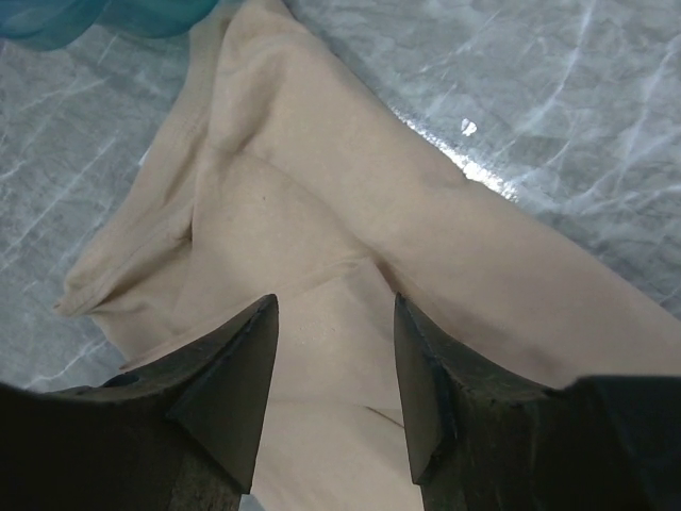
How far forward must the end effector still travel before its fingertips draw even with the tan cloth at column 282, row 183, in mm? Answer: 92
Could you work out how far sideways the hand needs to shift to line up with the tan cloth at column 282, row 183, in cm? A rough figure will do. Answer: left: 3
